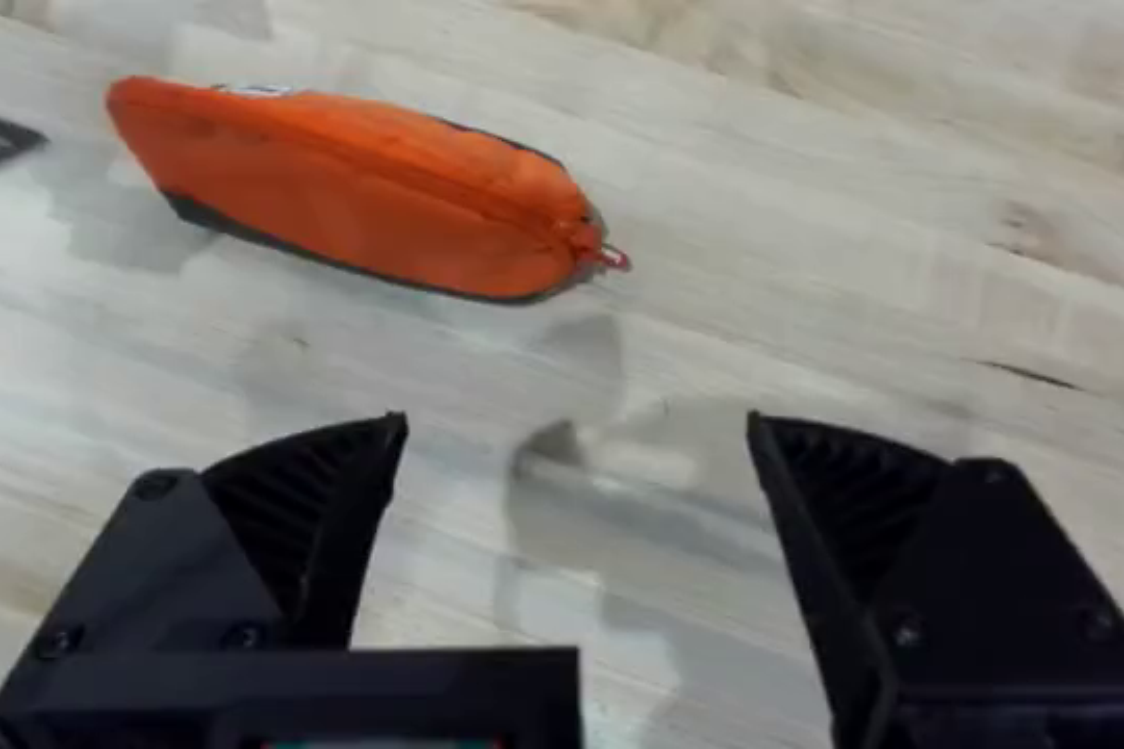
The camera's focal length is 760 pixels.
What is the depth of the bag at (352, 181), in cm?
36.5
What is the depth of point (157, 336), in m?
0.42
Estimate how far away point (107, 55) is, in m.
0.43
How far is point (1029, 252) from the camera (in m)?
0.40
